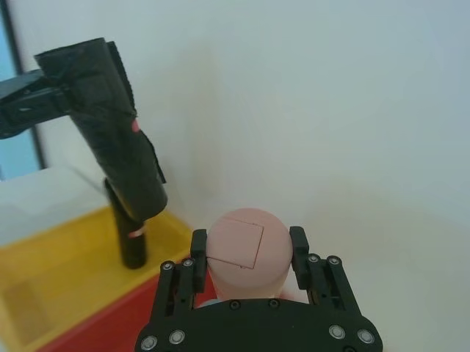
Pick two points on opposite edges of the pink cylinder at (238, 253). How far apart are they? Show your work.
Physical span ~ 4.8 cm
Edges: (206, 255), (292, 250)
Span in pixels = sqrt((292 - 206)**2 + (255 - 250)**2) = 86 px
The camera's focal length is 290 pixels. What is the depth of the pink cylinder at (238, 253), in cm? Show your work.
Distance from the camera = focal length * physical span / span in pixels = 290 * 4.8 / 86 = 16.2 cm
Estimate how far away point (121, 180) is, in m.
0.249
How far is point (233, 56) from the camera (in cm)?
31.5
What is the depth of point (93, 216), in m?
0.457
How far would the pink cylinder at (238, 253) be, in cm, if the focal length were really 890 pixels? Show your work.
Distance from the camera = focal length * physical span / span in pixels = 890 * 4.8 / 86 = 49.7 cm
